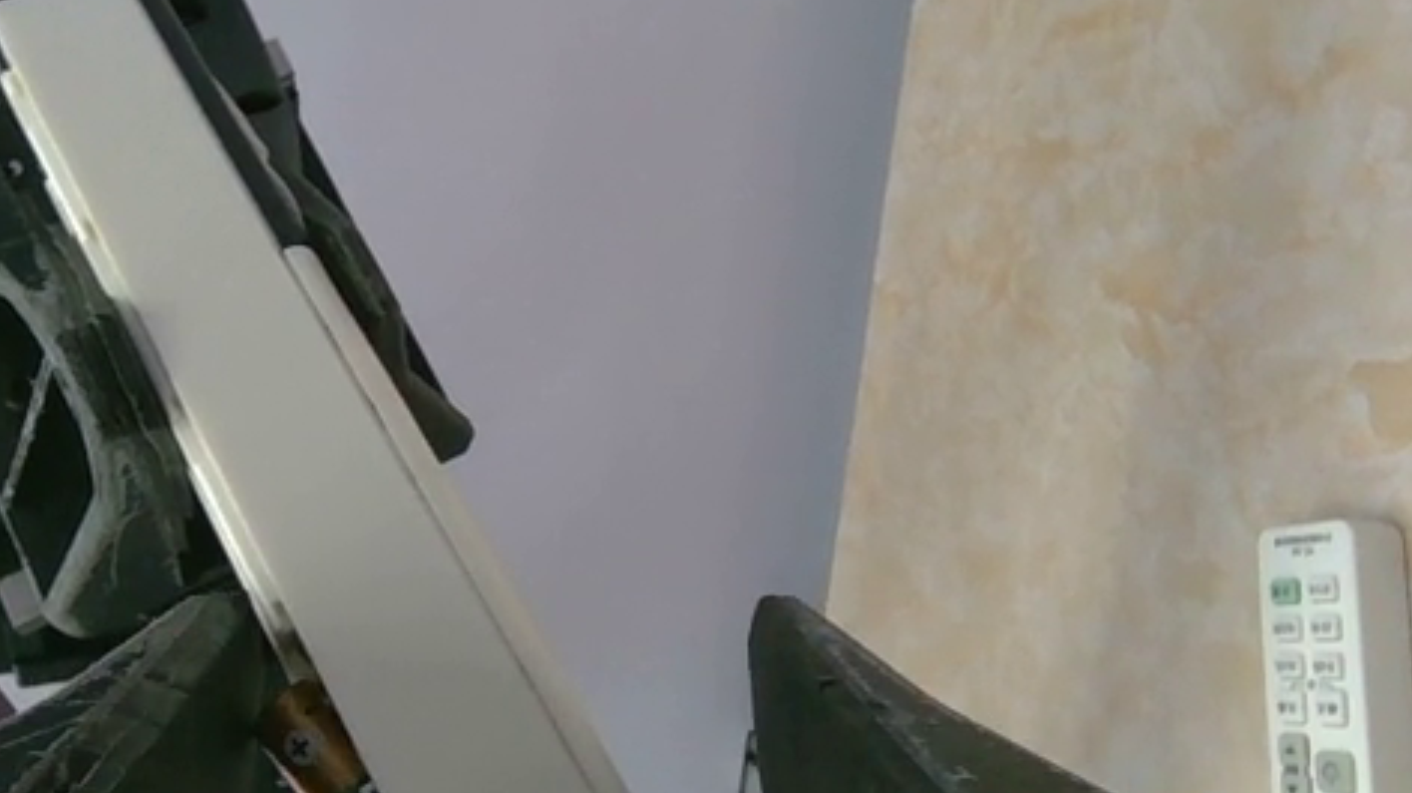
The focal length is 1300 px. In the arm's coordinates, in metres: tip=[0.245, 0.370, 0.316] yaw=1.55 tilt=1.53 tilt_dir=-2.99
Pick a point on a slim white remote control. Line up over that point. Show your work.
Slim white remote control: pixel (1329, 564)
Going straight down, the gripper lands: right of the image
Gap right in the image ~ -0.129 m
Gap up in the image ~ 0.097 m
Image right, in the arm's axes = (cos(yaw), sin(yaw)) = (cos(1.55), sin(1.55)) = (0.021, 1.000)
Image up, in the arm's axes = (-sin(yaw), cos(yaw)) = (-1.000, 0.021)
Move = gap right * image right + gap up * image up = -0.129 * (0.021, 1.000) + 0.097 * (-1.000, 0.021) = (-0.100, -0.127) m
Target = tip + move = (0.245, 0.370) + (-0.100, -0.127) = (0.145, 0.243) m
Distance to move = sqrt((-0.100)**2 + (-0.127)**2) = 0.162 m
Lined up before moving (within 0.02 m)? 0.162 >= 0.02, so no
